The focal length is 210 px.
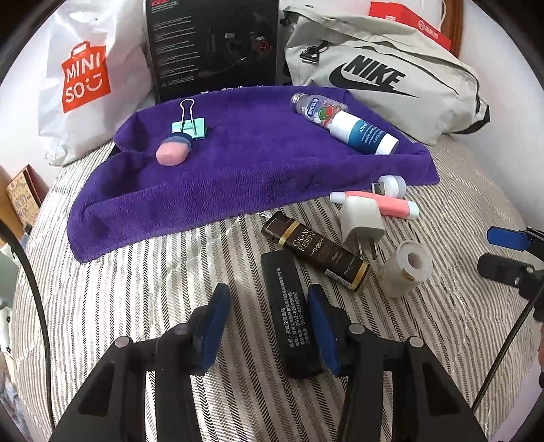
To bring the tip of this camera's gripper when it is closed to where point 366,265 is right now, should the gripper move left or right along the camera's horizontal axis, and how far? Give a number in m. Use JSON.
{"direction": "right", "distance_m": 0.064}

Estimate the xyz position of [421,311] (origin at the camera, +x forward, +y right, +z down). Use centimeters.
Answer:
(11.4, 10.9, 5.4)

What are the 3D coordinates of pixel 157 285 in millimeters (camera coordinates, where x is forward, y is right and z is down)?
(126, -77, 34)

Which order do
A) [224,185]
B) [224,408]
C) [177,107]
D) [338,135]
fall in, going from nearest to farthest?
[224,408] → [224,185] → [338,135] → [177,107]

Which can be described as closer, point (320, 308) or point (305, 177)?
point (320, 308)

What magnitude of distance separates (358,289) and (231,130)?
21.8 cm

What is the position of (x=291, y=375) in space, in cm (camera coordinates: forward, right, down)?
(9.0, 1.2, 7.2)

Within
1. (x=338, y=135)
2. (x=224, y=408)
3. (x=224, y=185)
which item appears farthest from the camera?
(x=338, y=135)

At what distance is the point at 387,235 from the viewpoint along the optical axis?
15.1 centimetres

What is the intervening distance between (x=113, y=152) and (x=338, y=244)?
23.7 cm

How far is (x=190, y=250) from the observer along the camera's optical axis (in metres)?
0.141

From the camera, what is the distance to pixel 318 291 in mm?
106

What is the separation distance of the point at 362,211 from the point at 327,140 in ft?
0.422

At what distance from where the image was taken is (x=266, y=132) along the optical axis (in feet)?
0.736

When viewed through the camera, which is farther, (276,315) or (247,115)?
(247,115)

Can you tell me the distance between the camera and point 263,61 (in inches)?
10.27

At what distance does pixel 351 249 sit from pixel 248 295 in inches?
3.12

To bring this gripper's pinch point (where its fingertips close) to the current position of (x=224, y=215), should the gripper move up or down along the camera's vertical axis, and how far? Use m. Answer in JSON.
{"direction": "up", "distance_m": 0.050}

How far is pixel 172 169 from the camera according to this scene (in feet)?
0.607

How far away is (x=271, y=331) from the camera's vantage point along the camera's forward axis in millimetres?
112

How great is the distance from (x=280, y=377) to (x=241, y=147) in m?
0.206

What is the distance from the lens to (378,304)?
0.391ft

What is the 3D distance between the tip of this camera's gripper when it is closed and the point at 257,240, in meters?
0.036

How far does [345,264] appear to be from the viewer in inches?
4.97

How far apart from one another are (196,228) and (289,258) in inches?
2.93

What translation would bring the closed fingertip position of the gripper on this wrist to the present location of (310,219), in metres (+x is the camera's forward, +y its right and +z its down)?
(0.028, 0.032, -0.048)

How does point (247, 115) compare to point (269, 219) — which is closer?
point (269, 219)
